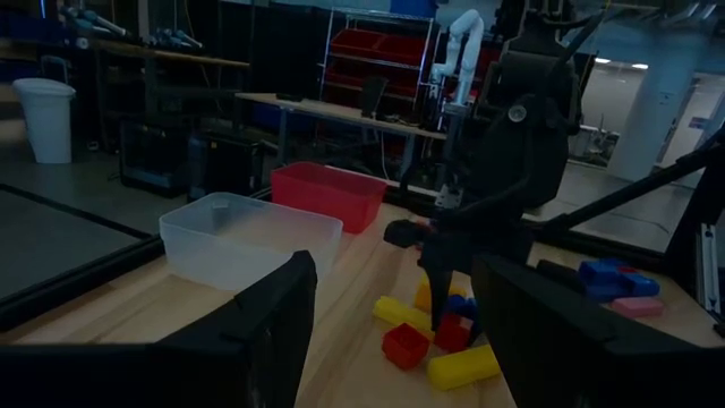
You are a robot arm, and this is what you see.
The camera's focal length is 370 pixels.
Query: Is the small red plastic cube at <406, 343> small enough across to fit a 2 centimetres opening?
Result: no
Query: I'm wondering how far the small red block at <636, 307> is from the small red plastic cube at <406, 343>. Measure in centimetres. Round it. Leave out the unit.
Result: 37
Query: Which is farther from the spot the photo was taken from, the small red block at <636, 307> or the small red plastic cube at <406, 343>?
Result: small red block
